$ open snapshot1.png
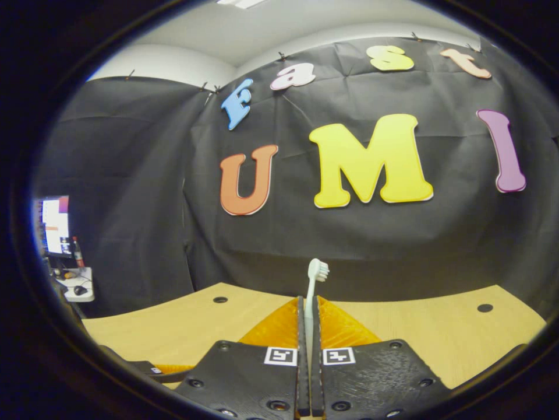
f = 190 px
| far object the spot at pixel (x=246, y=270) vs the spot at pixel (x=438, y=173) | The spot at pixel (x=246, y=270). |
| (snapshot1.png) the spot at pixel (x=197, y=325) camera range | 43.8 cm. |
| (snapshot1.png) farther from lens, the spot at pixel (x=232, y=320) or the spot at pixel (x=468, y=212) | The spot at pixel (x=232, y=320). |
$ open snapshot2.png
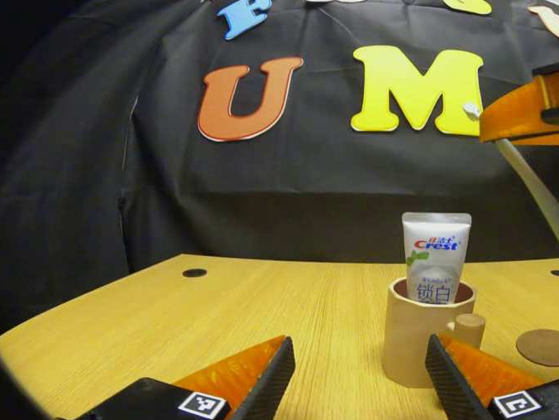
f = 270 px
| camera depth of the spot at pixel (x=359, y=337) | 25.5 cm. |
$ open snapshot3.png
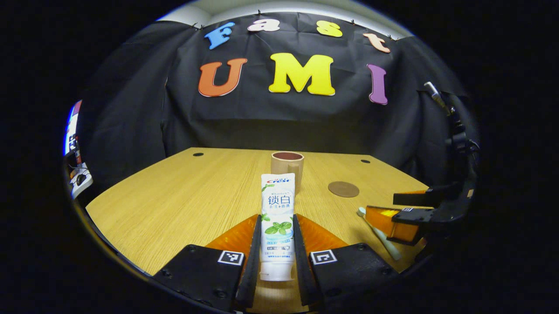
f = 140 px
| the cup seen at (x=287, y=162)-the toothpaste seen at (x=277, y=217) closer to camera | The toothpaste. |
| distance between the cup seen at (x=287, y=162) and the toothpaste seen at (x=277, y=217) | 19.1 cm. |
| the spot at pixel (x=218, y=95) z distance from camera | 62.7 cm. |
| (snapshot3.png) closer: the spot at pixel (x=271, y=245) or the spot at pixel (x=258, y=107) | The spot at pixel (x=271, y=245). |
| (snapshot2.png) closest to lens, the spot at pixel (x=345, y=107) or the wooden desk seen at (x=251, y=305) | The wooden desk seen at (x=251, y=305). |
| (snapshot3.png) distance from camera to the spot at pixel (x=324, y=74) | 57.7 cm. |
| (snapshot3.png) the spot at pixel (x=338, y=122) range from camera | 66.7 cm. |
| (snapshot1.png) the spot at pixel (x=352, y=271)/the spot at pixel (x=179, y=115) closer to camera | The spot at pixel (x=352, y=271). |
